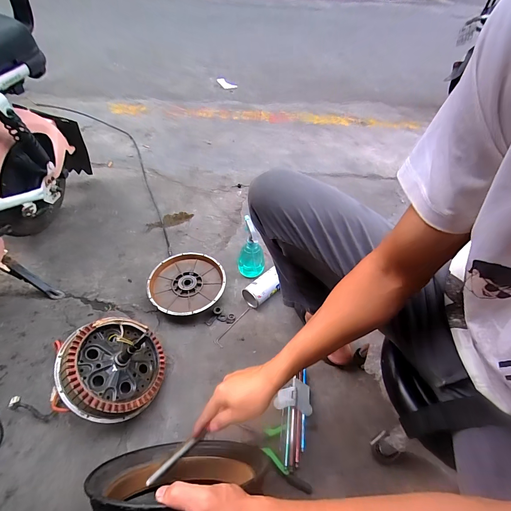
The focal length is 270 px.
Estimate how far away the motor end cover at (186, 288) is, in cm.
81.8
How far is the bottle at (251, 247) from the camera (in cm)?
84.9
